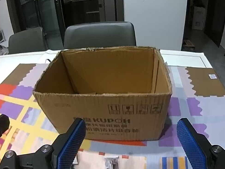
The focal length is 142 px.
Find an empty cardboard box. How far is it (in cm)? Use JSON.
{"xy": [106, 115], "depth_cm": 22.5}
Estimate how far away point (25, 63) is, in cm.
59.7
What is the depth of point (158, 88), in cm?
30.6
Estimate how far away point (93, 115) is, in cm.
22.6
